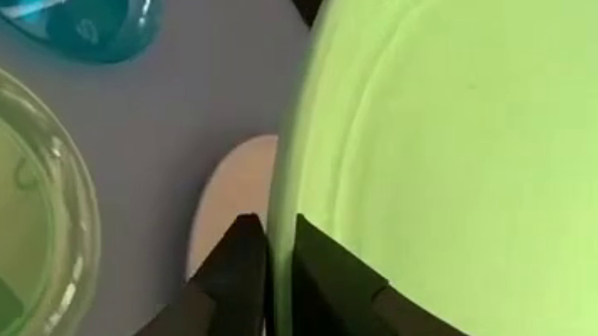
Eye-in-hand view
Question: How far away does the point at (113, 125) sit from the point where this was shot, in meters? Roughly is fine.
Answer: 0.31 m

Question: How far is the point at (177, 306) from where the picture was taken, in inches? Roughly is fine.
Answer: 3 in

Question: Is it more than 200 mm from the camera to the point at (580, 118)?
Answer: no

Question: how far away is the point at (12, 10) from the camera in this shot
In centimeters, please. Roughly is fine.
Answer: 27 cm

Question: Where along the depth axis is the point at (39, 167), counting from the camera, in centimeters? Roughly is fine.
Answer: 26 cm

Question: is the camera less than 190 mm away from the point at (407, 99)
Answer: yes

